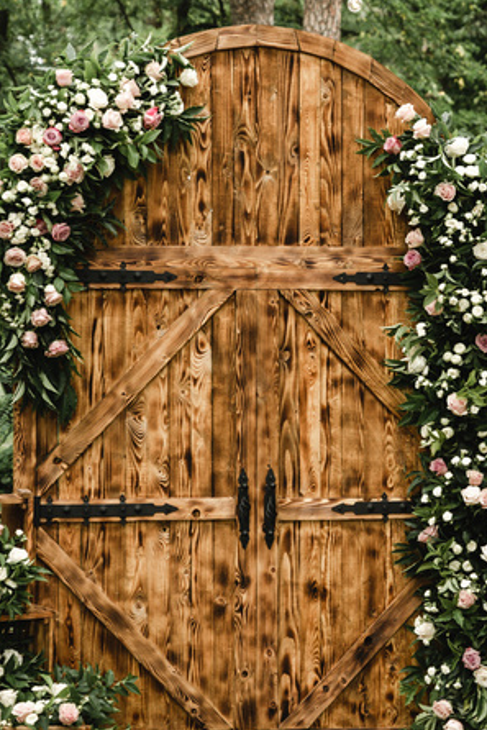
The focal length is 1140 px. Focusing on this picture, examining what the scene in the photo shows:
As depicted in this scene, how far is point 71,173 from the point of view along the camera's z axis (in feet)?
17.0

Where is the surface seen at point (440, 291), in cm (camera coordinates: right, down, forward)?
(91, -34, 527)

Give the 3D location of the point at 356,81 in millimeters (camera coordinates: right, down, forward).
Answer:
(553, -1387, 5538)

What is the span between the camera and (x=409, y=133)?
213 inches

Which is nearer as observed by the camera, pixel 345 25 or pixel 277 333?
pixel 277 333

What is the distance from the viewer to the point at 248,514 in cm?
546

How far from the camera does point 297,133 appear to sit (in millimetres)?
5524

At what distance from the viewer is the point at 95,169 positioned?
5.31 metres

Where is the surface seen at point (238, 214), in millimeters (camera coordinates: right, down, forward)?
(-24, -730, 5500)

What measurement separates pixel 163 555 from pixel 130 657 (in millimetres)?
507

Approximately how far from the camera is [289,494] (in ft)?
18.0

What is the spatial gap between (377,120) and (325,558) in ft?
7.04

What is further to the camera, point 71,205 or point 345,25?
point 345,25

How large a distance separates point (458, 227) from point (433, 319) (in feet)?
1.50

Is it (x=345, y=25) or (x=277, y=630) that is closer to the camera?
(x=277, y=630)

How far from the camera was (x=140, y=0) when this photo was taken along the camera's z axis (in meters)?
14.2

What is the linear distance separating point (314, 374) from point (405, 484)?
70 cm

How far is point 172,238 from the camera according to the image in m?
5.48

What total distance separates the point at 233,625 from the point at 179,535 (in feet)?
1.66

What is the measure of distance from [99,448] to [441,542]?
1.68 meters

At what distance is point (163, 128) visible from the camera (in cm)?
539
